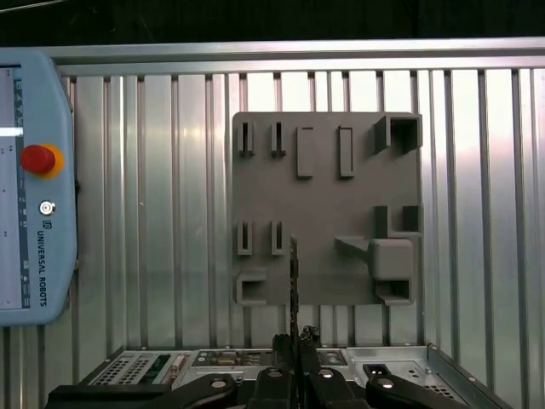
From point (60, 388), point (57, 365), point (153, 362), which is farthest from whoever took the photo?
point (57, 365)

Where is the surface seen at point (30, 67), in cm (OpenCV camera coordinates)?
(-25.6, -15.0, 35.5)

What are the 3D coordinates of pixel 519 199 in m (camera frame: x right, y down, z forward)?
(0.287, -0.011, 0.386)

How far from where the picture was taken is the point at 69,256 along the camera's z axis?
1.158 feet

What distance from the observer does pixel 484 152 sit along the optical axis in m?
0.387

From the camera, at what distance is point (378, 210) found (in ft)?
1.201

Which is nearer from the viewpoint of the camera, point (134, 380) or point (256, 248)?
point (134, 380)

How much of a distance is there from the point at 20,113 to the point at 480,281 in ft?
1.772

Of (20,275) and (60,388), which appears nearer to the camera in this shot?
(60,388)

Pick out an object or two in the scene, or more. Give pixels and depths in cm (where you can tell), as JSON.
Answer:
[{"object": "plate", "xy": [328, 204], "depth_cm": 37.8}, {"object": "teach pendant", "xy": [34, 187], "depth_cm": 35.3}, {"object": "ram", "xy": [294, 277]}]

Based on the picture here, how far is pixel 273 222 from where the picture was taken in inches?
14.57

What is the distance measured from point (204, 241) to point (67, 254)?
0.143 meters

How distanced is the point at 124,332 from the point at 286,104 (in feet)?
1.048

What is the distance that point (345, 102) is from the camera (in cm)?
39.0

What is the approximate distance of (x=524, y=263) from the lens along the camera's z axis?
0.384 metres

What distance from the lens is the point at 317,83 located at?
0.388m

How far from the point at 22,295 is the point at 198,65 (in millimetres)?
317

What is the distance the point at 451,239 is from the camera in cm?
38.4
